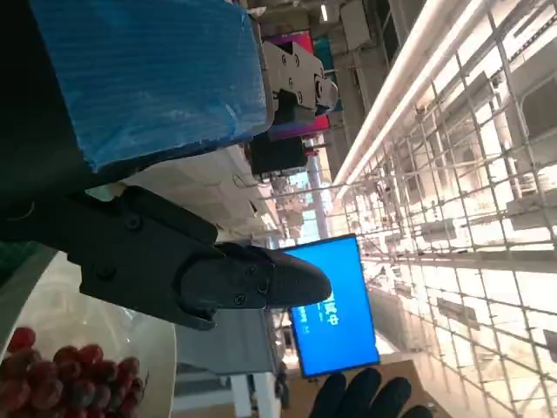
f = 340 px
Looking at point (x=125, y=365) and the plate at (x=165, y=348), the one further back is the plate at (x=165, y=348).
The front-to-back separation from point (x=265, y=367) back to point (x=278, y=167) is 108.5 cm.
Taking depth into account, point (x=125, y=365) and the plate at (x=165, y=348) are 10.3 cm apart.
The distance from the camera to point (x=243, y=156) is 193.6 cm.
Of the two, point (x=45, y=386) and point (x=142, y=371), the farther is point (x=142, y=371).
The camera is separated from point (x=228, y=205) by 296.5 cm.
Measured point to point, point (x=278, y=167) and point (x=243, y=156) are 28.5 cm apart.
